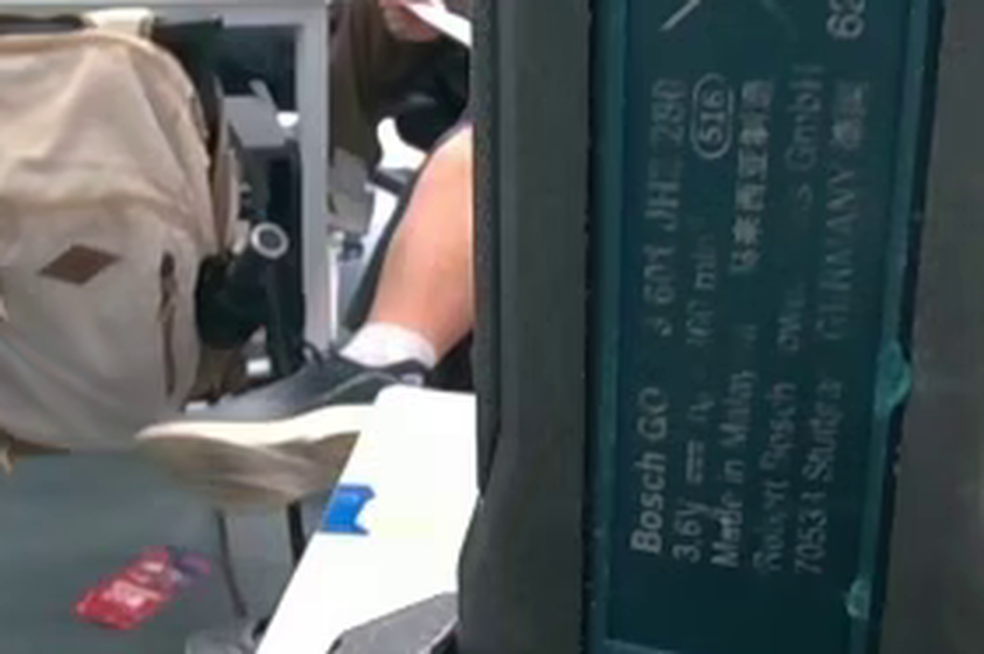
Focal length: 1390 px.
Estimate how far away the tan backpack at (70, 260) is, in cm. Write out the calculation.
True size ≈ 38.8 cm
Opposite edges: (62, 34), (77, 450)
Size in the image = sqrt((77 - 62)^2 + (450 - 34)^2) = 416 px
Distance = focal length * true size / size in the image = 1390 * 38.8 / 416 = 129.6 cm
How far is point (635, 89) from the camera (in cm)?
6.3
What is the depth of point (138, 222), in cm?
122.1
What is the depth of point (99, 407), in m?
1.305
